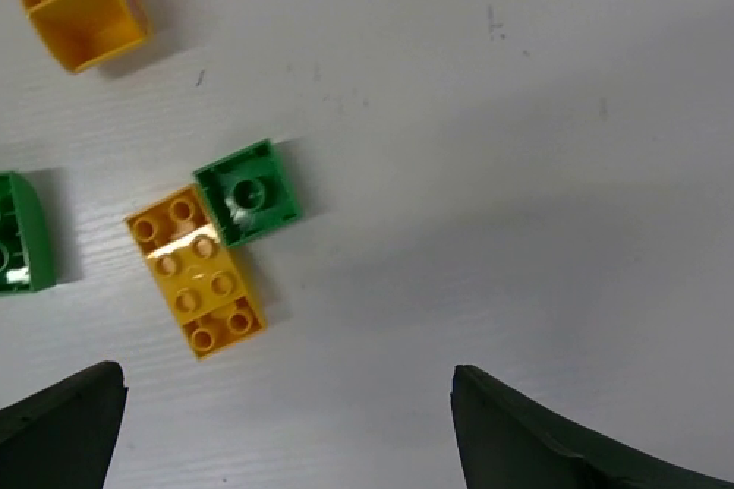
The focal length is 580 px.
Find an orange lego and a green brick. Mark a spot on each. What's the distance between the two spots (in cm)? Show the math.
Orange lego: at (84, 8), depth: about 19.6 cm
Green brick: at (251, 198), depth: about 22.3 cm
Gap in the image plane: about 8.2 cm
Depth gap = 22.3 - 19.6 = 2.7 cm
Total distance = sqrt(gap in the image plane^2 + depth gap^2) = sqrt(8.2^2 + 2.7^2) = 8.6 cm
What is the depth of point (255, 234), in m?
0.22
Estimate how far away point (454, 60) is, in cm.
22.3
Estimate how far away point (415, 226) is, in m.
0.23
